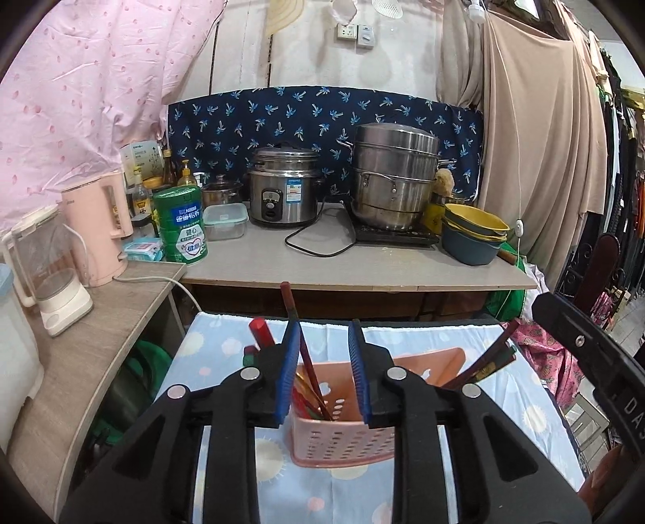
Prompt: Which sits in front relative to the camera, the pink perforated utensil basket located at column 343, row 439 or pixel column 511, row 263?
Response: Closer: the pink perforated utensil basket located at column 343, row 439

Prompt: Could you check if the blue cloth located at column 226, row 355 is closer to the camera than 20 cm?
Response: Nope.

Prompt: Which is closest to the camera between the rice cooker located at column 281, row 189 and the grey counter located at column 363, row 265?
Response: The grey counter is closest.

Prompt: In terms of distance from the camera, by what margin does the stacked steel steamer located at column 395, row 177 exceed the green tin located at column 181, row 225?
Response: Looks like 12.6 cm.

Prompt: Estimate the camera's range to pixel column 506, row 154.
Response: 79.5 cm.

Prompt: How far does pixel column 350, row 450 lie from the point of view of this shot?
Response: Looks like 20.0 cm.

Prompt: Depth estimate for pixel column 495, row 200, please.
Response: Maybe 90.9 cm.

